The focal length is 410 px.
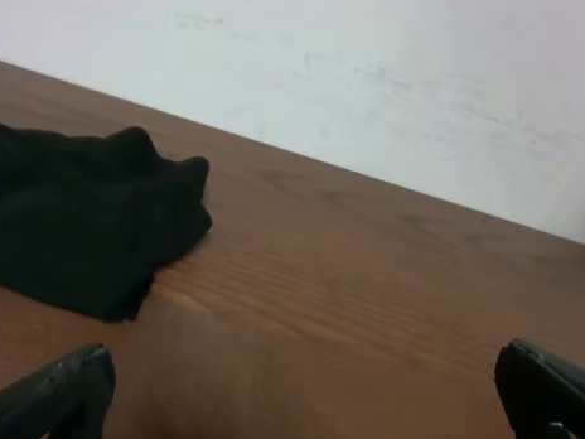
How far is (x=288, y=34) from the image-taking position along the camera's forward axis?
1.734ft

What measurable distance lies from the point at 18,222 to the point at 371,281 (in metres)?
0.301

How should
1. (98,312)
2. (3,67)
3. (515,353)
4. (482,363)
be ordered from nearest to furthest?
(515,353) < (98,312) < (482,363) < (3,67)

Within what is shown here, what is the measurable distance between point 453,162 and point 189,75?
39.9 cm

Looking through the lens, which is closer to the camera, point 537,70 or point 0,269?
point 0,269

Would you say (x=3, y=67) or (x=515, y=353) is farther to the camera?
(x=3, y=67)

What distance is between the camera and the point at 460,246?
20.52 inches

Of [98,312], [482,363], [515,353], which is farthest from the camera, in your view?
[482,363]

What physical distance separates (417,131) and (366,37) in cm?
15.1

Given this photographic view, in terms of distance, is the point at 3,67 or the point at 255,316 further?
the point at 3,67

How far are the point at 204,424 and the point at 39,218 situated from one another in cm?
18.8

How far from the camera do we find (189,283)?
1.099 ft

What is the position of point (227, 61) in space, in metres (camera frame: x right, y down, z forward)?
(-0.087, -0.213, 0.552)

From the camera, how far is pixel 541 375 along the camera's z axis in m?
0.078

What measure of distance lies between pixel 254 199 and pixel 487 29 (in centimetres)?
36.6

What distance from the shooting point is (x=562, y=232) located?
2.130ft

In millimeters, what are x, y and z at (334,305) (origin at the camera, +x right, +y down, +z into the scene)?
(38, 76, 360)

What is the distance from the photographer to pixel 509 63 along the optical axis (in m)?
0.524

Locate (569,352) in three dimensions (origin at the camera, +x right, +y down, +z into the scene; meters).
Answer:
(0.279, 0.134, 0.399)

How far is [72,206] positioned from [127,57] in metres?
0.329

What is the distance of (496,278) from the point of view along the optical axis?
1.573 feet

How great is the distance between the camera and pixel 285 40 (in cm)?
53.3

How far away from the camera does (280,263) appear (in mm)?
390
